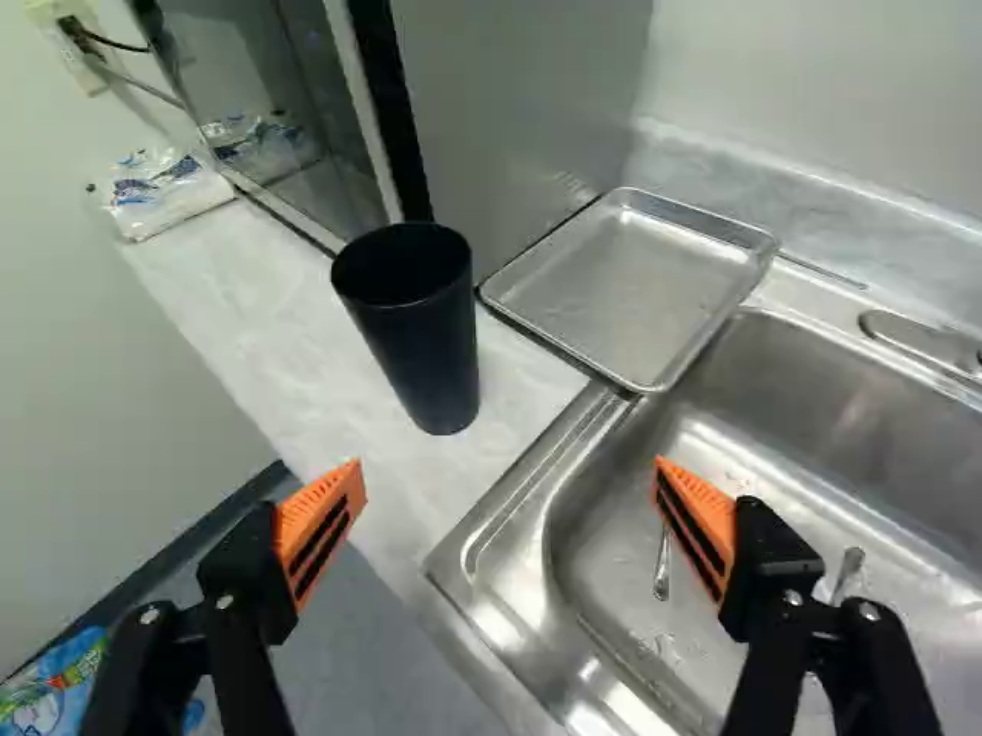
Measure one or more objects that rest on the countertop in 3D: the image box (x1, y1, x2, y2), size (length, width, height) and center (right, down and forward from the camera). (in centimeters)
1. black cup: [331, 222, 479, 435]; [9.1, 8.7, 17.2]; [-5.2, -1.8, 30.6] cm

